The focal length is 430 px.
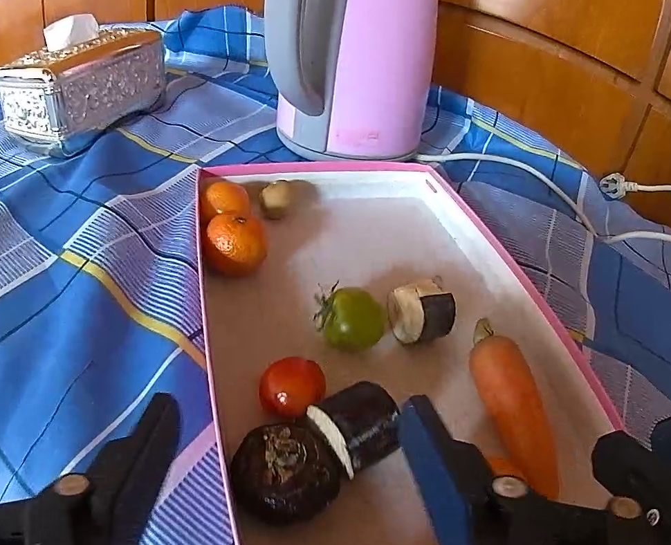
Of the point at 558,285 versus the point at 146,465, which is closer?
the point at 146,465

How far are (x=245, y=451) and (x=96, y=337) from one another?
4.10 inches

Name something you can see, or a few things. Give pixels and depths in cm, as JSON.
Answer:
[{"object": "red tomato", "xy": [291, 386], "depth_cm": 17.4}, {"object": "green tomato", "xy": [353, 317], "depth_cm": 20.5}, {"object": "tray", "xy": [223, 331], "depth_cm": 21.2}]

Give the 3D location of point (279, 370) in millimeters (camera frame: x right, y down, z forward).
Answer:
(-24, 42, 178)

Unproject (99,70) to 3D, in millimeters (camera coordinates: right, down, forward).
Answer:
(-224, -202, 334)

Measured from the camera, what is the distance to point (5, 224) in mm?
253

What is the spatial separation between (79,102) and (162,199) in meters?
0.154

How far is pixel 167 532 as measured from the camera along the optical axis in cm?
13.1

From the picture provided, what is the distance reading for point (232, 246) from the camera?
228 mm

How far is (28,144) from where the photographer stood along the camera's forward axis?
348 mm

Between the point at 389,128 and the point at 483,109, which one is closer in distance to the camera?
the point at 389,128

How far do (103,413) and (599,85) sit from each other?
58.2cm

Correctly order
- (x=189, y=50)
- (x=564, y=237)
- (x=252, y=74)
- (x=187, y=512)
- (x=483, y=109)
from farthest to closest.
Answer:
(x=189, y=50) > (x=252, y=74) > (x=483, y=109) > (x=564, y=237) > (x=187, y=512)

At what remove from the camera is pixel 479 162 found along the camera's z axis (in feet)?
1.426

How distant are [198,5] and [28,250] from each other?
536 millimetres

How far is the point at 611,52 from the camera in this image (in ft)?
1.256

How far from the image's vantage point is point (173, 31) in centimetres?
57.7

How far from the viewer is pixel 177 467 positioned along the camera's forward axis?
0.152 m
